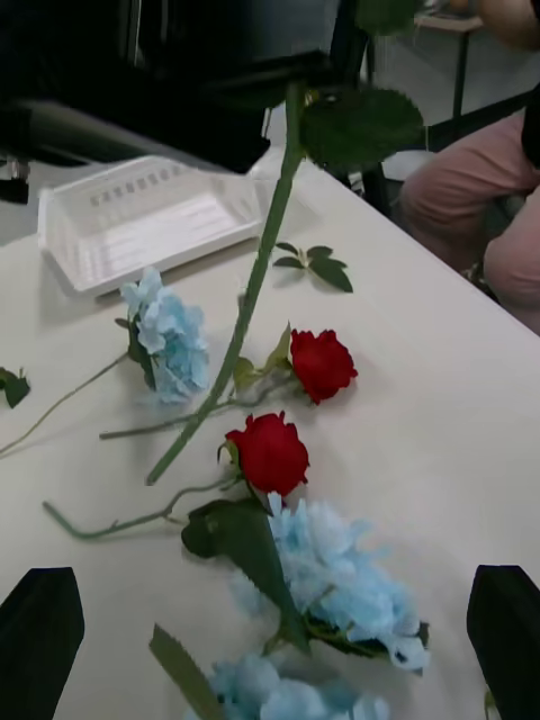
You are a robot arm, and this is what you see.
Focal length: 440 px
Operator: How far away does the point at <116, 207> sit from the point where this was shot? (in millimetres) Answer in a sentence.
Robot: The range from the camera to the point at <116, 207> is 893 millimetres.
Operator: Looking at this photo, what's the depth of the point at <41, 541>? (in millimetres) Answer in a sentence.
Robot: The distance from the camera to the point at <41, 541> is 455 millimetres.
Operator: Say the depth of the point at <24, 326>. (in millimetres) Answer in a sentence.
Robot: Looking through the camera, the point at <24, 326> is about 743 millimetres away.
